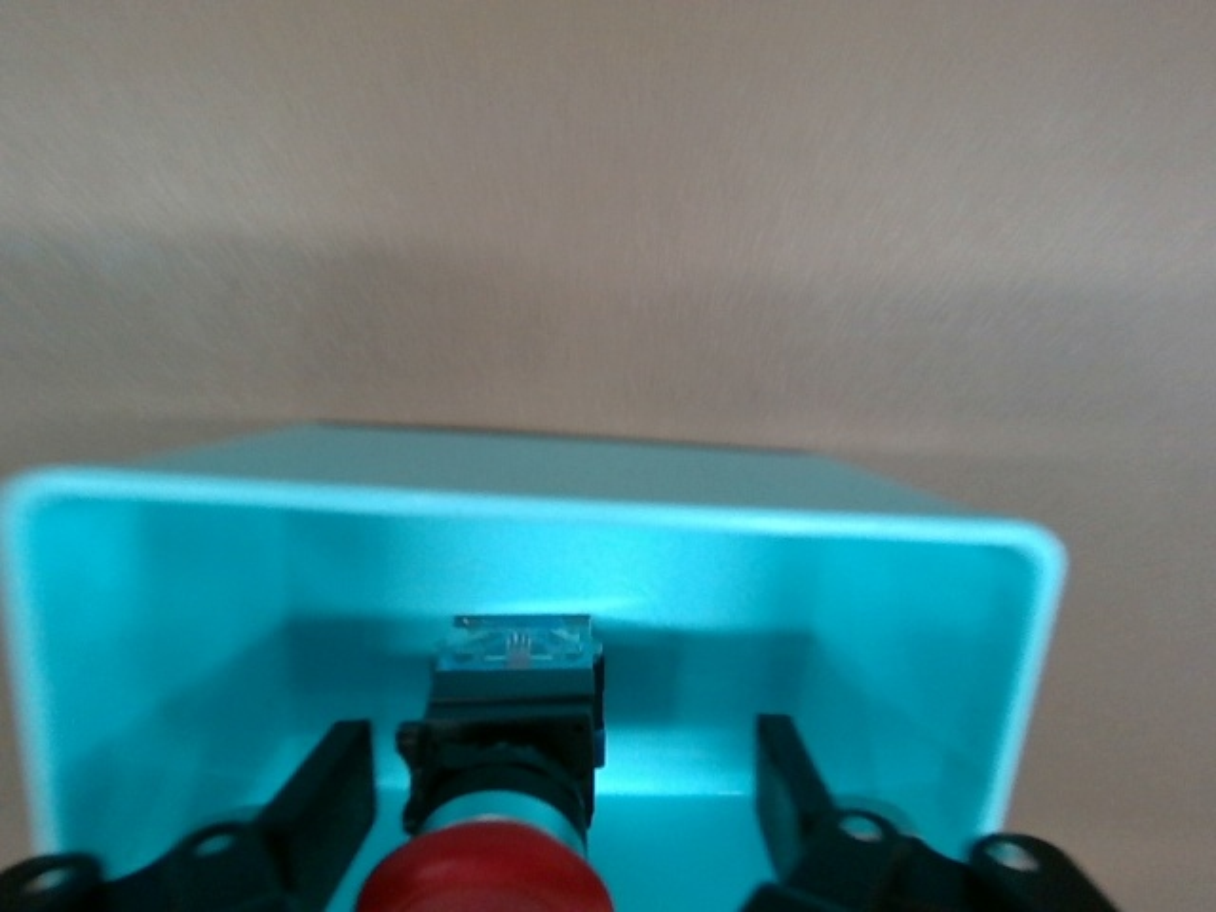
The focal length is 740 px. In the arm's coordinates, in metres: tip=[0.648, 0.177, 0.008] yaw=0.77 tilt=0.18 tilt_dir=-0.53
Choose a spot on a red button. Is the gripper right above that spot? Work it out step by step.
Red button: pixel (498, 836)
Going straight down, the gripper lands at: (567, 742)
Offset right in the picture ≈ -0.008 m
Offset up in the picture ≈ 0.023 m (measured in the arm's xy plane; from this camera angle, the point appears below the landing spot)
Picture right, in the arm's axes = (cos(yaw), sin(yaw)) = (cos(0.77), sin(0.77)) = (0.718, 0.696)
Picture up, in the arm's axes = (-sin(yaw), cos(yaw)) = (-0.696, 0.718)
Move = offset right * picture right + offset up * picture up = -0.008 * (0.718, 0.696) + 0.023 * (-0.696, 0.718) = (-0.022, 0.011) m
Target = tip + move = (0.648, 0.177) + (-0.022, 0.011) = (0.626, 0.188) m
Length of the move = sqrt((-0.022)^2 + 0.011^2) = 0.025 m
Lined up (within 0.02 m)? 0.025 >= 0.02, so no
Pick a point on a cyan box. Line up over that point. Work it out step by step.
Cyan box: pixel (171, 550)
Going straight down, the gripper lands at: (567, 742)
Offset right in the picture ≈ -0.068 m
Offset up in the picture ≈ 0.055 m
Picture right, in the arm's axes = (cos(yaw), sin(yaw)) = (cos(0.77), sin(0.77)) = (0.718, 0.696)
Picture up, in the arm's axes = (-sin(yaw), cos(yaw)) = (-0.696, 0.718)
Move = offset right * picture right + offset up * picture up = -0.068 * (0.718, 0.696) + 0.055 * (-0.696, 0.718) = (-0.087, -0.008) m
Target = tip + move = (0.648, 0.177) + (-0.087, -0.008) = (0.561, 0.169) m
Length of the move = sqrt((-0.087)^2 + (-0.008)^2) = 0.087 m
Lined up to begin with (within 0.02 m)? 0.087 >= 0.02, so no
